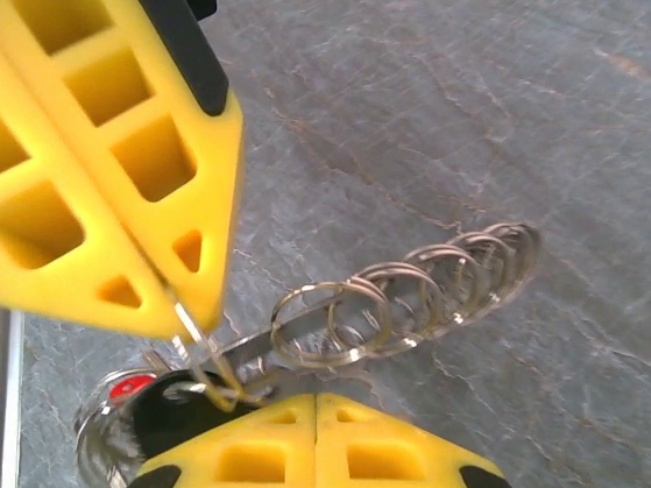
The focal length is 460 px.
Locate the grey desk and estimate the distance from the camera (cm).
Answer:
[465,108], 28.7 cm

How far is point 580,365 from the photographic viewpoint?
197mm

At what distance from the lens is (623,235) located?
22.6 cm

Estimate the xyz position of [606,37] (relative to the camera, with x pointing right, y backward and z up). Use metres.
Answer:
(0.186, -0.303, 0.137)

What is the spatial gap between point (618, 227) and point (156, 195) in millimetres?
231

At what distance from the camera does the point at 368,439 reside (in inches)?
2.80

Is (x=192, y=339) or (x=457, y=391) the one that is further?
(x=457, y=391)

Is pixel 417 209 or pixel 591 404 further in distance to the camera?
pixel 417 209

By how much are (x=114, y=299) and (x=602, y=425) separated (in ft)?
0.642

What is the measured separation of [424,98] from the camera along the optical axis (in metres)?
0.297

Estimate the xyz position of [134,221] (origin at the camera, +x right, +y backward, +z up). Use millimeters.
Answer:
(-28, -67, 3)

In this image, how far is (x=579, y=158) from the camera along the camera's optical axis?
25.5 cm

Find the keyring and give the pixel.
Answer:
(409,296)

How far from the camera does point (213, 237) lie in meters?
0.072

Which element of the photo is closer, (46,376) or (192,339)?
(192,339)

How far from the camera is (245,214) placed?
10.53 inches

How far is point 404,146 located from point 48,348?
9.09 inches

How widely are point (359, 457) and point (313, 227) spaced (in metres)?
0.190

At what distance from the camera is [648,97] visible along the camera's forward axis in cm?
27.1
